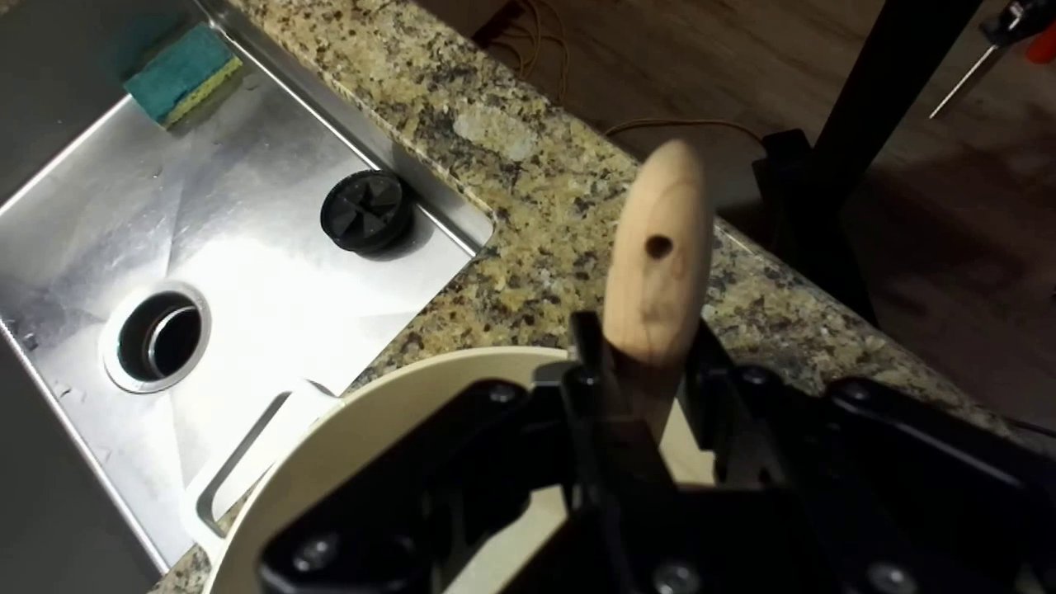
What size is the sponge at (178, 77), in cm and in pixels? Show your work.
Physical span ≈ 11.0 cm
Opposite edges: (144, 109), (221, 40)
Apparent span = √((221 − 144)² + (109 − 40)²) = 103 px
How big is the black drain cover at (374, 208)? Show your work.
Physical span ≈ 8.2 cm
Opposite edges: (324, 231), (405, 194)
Apparent span = √((405 − 324)² + (231 − 194)²) = 89 px
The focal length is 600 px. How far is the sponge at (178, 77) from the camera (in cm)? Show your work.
Distance from the camera = focal length × physical span / apparent span = 600 × 11.0 / 103 = 64.1 cm
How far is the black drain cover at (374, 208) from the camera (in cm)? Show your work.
Distance from the camera = focal length × physical span / apparent span = 600 × 8.2 / 89 = 55.3 cm
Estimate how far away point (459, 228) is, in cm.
54.1
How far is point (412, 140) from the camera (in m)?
0.418
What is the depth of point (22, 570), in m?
0.416
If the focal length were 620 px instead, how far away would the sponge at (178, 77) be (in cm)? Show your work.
Distance from the camera = focal length × physical span / apparent span = 620 × 11.0 / 103 = 66.2 cm
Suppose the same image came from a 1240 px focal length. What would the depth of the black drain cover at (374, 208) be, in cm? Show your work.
Distance from the camera = focal length × physical span / apparent span = 1240 × 8.2 / 89 = 114.2 cm
